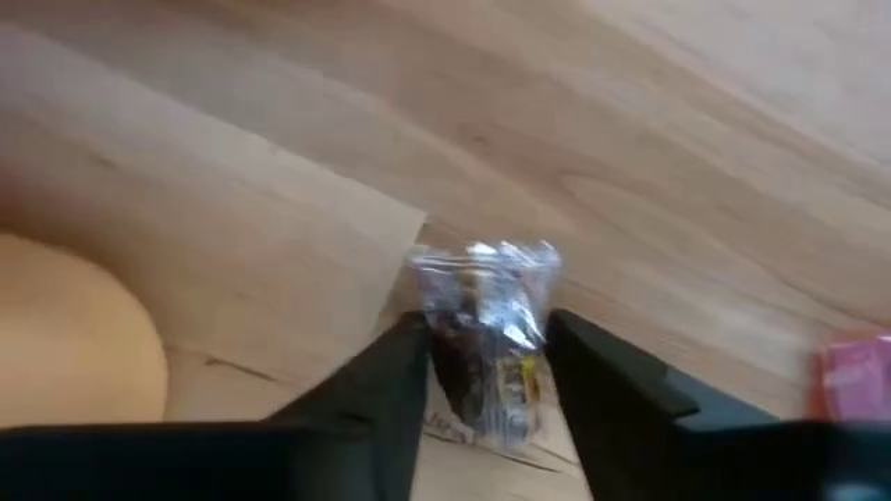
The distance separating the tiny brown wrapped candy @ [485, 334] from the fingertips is 1.4 centimeters.
